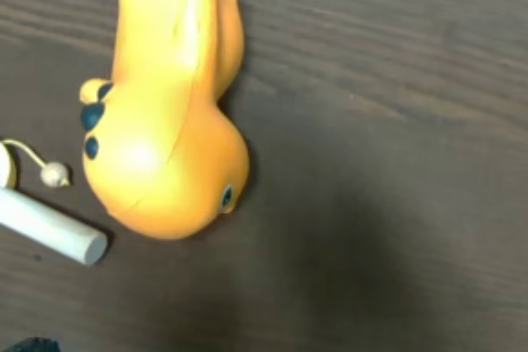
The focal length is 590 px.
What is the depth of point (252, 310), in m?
0.260
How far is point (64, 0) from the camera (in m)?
0.336
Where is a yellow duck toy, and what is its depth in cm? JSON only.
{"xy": [164, 159], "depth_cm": 22.4}
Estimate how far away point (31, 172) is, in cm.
27.7
